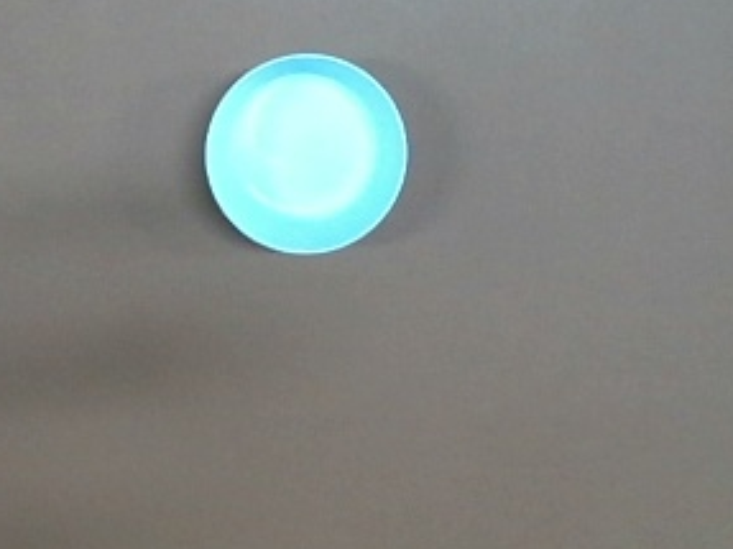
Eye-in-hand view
the point at (x=21, y=80) z-depth: 59.1 centimeters.
the point at (x=195, y=432) z distance from camera: 66.0 centimeters.
depth reading for the point at (x=425, y=215): 63.9 centimeters.
depth to the point at (x=389, y=274): 64.6 centimeters.
depth reading for the point at (x=3, y=208): 60.9 centimeters.
depth at the point at (x=721, y=266): 66.6 centimeters.
distance between the point at (x=389, y=274) and the point at (x=21, y=80): 26.3 centimeters.
